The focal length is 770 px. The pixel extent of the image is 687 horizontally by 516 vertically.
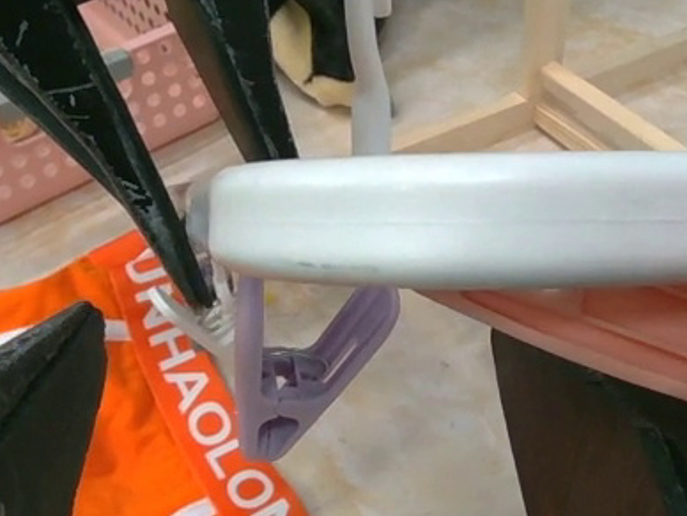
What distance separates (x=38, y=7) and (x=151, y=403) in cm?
24.7

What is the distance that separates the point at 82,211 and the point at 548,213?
422mm

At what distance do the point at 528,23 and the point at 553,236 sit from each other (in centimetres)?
39.7

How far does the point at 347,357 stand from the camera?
0.160 meters

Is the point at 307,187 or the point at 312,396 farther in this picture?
the point at 312,396

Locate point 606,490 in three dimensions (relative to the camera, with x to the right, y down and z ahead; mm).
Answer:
(33, 29, 97)

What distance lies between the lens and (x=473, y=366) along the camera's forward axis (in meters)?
0.357

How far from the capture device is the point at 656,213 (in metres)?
0.073

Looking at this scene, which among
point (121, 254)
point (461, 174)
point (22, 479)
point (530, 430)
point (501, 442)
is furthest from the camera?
point (121, 254)

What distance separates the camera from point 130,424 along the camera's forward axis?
0.333 metres

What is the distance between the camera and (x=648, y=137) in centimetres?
40.3

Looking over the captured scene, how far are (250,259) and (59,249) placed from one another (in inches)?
15.08

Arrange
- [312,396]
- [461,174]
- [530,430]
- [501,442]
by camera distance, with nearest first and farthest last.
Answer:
[461,174], [530,430], [312,396], [501,442]

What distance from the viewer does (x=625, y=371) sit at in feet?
0.276

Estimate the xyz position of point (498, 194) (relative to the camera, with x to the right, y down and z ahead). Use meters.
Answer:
(0.014, -0.006, 0.072)

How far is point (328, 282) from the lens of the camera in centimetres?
7.8

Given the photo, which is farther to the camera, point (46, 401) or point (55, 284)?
point (55, 284)

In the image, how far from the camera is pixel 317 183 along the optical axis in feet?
0.251

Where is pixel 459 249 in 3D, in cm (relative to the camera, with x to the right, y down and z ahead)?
(1.1, -0.1, 7.2)

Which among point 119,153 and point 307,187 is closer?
point 307,187

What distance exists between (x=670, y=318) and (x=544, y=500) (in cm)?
5.1

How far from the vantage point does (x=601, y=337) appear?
0.084 metres

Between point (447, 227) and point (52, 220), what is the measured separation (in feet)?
1.384
